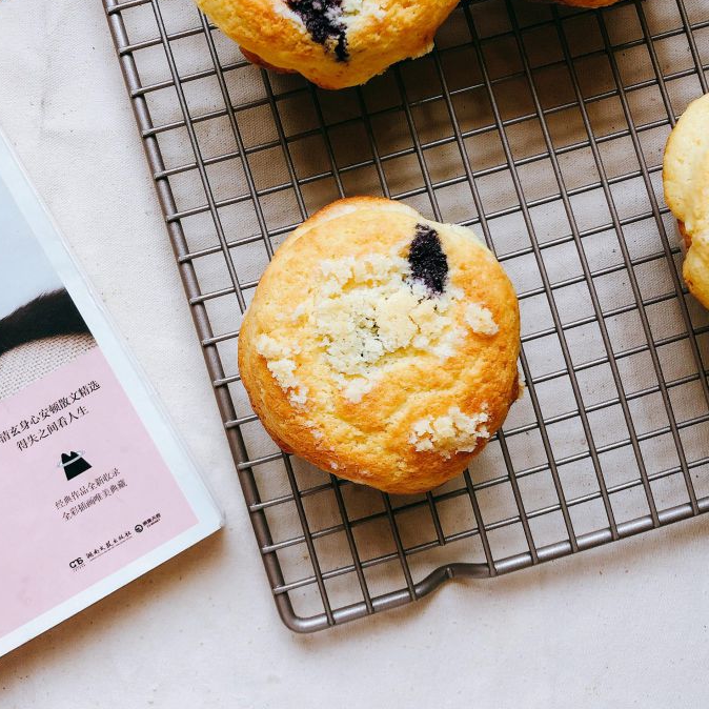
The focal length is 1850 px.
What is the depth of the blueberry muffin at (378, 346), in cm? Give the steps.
Endpoints: (382, 197), (384, 492)
Physical span ~ 7.6 cm
Apparent span = sqrt((384 - 382)**2 + (492 - 197)**2) = 295 px
Depth = focal length * physical span / apparent span = 1850 * 7.6 / 295 = 47.7 cm
